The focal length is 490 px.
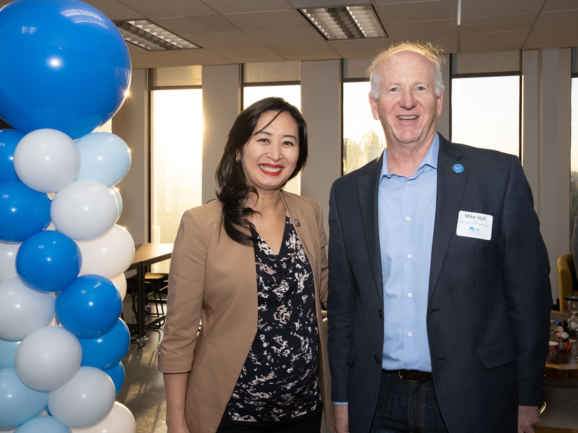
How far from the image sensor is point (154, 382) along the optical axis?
4425 mm

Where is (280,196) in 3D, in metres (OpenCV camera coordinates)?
(-0.03, -0.08, 1.94)

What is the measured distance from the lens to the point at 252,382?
163 centimetres

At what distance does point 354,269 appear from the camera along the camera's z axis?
1.68 m

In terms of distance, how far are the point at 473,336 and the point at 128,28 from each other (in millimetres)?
5882

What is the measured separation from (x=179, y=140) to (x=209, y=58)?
1.65 m

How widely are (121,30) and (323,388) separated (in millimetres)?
5650

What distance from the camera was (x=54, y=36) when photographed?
5.21 feet

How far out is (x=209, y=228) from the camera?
1.70 meters

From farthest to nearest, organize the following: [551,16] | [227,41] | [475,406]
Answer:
[227,41] > [551,16] > [475,406]

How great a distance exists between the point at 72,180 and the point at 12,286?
416 mm

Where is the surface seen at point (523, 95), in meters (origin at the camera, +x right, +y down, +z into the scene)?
(3.41, -1.76, 7.12)

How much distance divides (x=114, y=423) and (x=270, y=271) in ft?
2.98

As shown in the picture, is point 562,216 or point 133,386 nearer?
point 133,386

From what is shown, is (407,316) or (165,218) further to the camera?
(165,218)

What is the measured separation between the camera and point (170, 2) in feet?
16.4

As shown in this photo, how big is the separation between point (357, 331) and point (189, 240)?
648 mm

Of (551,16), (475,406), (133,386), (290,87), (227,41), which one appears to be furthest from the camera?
(290,87)

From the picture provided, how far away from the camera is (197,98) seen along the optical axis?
8361 mm

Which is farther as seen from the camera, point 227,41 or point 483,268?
point 227,41

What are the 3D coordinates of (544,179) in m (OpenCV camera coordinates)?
(3.62, -0.53, 6.94)

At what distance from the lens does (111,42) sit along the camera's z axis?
5.70 ft

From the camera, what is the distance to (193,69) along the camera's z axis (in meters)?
8.32
